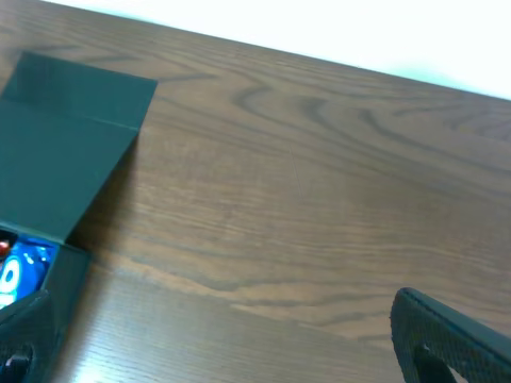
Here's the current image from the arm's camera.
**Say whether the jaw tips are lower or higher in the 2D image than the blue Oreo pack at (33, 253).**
lower

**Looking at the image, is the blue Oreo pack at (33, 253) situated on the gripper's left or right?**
left

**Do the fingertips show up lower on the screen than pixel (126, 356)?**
nope

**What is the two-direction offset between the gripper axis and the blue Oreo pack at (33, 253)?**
left by 178 mm, down by 121 mm

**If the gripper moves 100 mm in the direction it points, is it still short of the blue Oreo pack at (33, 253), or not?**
yep

